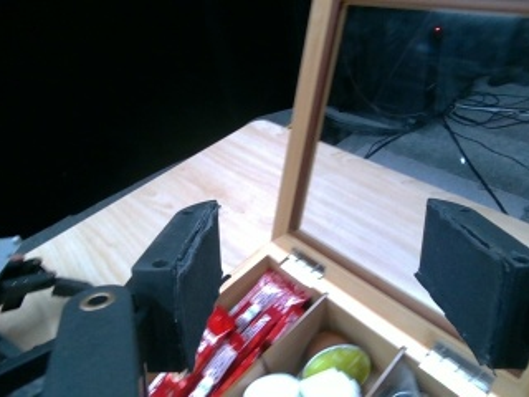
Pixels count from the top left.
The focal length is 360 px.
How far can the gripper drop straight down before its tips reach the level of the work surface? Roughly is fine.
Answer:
237 millimetres
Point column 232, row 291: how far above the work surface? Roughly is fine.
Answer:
65 millimetres
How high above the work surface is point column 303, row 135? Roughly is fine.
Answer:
166 millimetres
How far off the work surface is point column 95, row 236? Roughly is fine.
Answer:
0 millimetres
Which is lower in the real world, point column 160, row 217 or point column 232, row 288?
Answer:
Point column 160, row 217
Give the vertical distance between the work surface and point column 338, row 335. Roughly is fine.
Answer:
39 millimetres
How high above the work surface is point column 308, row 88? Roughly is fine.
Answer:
198 millimetres
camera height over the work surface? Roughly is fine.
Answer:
316 millimetres
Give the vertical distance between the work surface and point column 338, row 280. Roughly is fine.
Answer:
77 millimetres
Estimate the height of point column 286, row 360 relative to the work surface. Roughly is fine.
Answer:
49 millimetres
